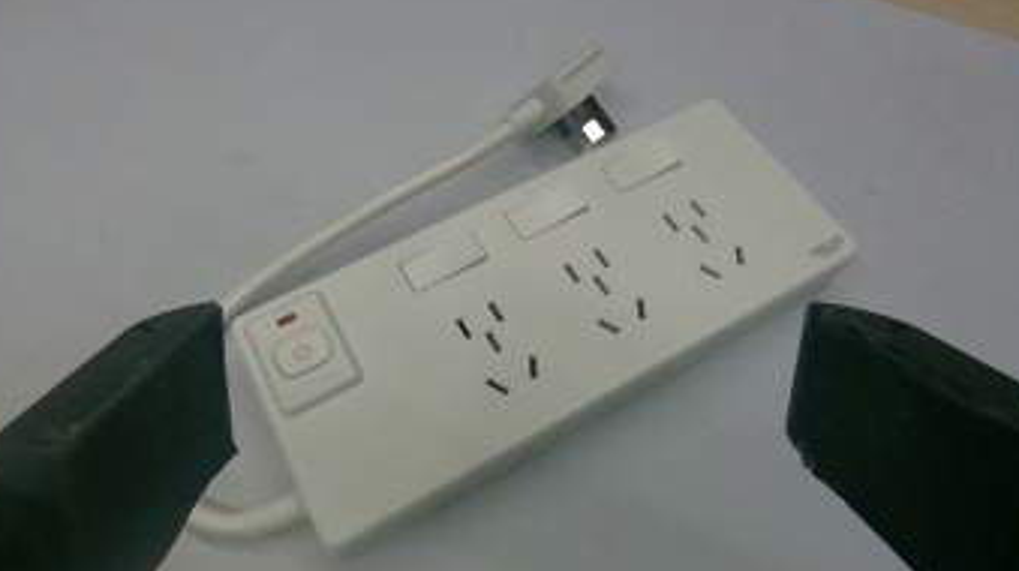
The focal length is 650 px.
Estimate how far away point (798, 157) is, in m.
0.28
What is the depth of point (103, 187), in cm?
27.9
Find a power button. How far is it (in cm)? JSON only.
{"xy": [305, 350], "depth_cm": 21.5}
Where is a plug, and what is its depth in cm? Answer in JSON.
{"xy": [560, 103], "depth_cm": 26.0}
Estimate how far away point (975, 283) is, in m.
0.26
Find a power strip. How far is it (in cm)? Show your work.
Pixel: (437, 356)
Opposite edges: (280, 438), (805, 192)
Apparent size = sqrt((805 - 280)**2 + (438 - 192)**2) = 580 px
Physical size ~ 20.9 cm
Depth = focal length * physical size / apparent size = 650 * 20.9 / 580 = 23.4 cm
